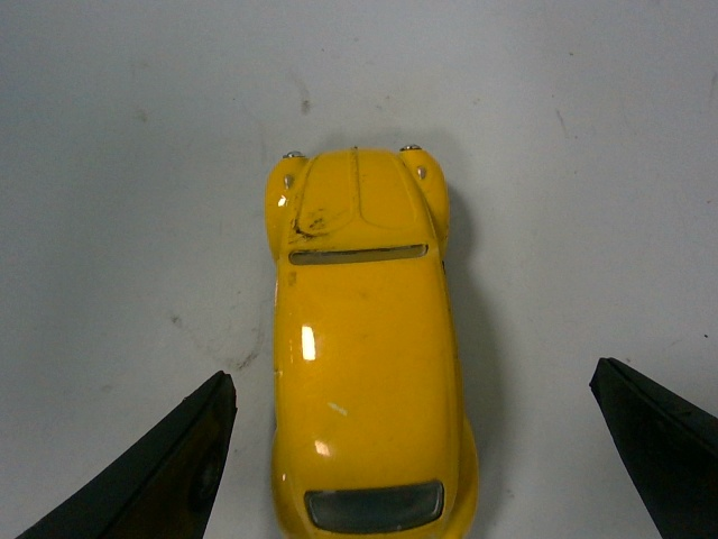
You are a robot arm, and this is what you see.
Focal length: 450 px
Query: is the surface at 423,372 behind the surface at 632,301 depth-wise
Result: no
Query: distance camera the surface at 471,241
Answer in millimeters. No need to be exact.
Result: 133 mm
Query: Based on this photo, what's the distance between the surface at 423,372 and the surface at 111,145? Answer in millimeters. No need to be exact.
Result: 123 mm
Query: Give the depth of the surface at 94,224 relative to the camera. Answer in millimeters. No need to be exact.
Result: 135 mm
